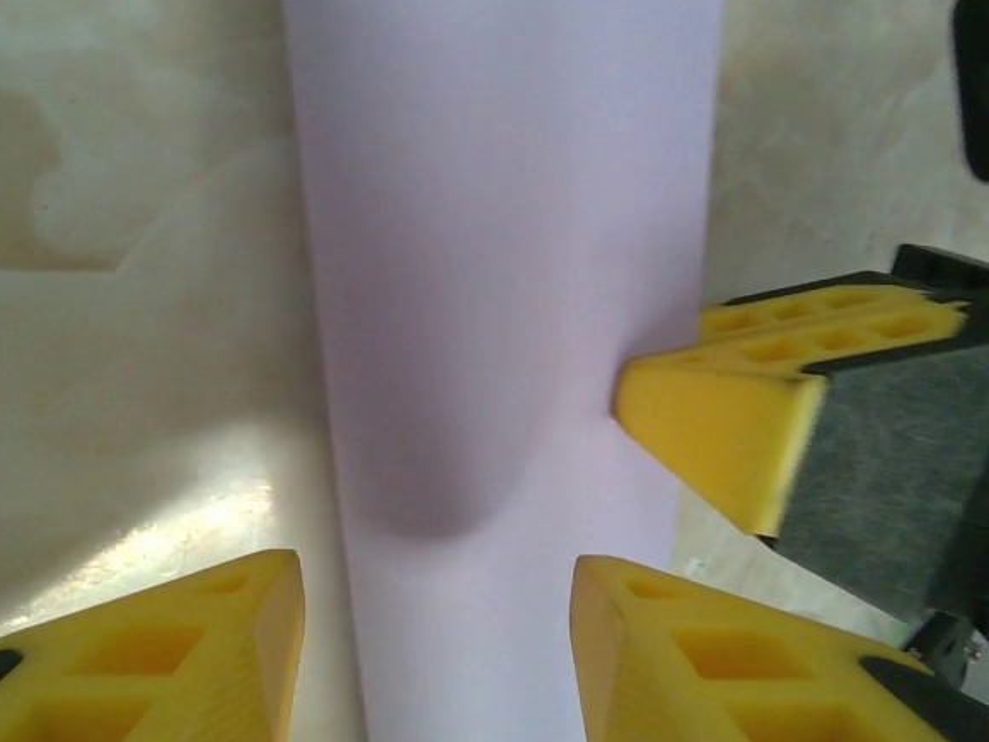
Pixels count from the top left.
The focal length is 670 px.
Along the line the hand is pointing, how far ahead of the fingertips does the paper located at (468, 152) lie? 5 centimeters
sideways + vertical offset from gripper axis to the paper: 1 centimeter to the right and 5 centimeters up
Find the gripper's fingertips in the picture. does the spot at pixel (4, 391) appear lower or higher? higher
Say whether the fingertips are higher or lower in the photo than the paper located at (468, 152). lower
